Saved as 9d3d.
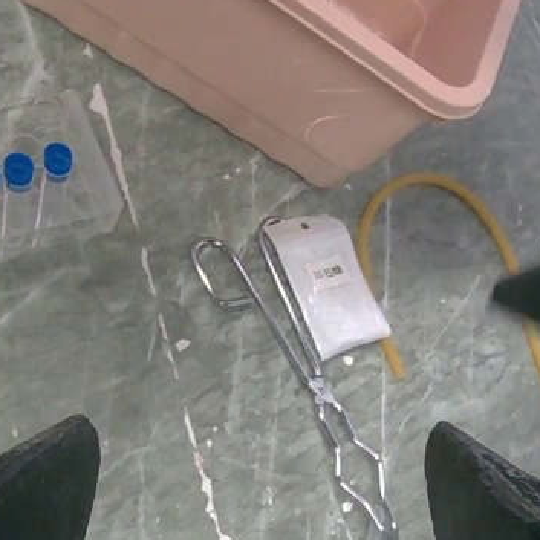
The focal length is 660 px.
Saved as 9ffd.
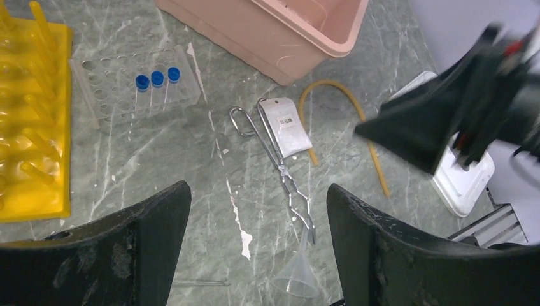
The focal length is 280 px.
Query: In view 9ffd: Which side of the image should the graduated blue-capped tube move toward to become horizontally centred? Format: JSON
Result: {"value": "right"}
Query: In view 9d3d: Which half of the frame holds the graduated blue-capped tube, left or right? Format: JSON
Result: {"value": "left"}
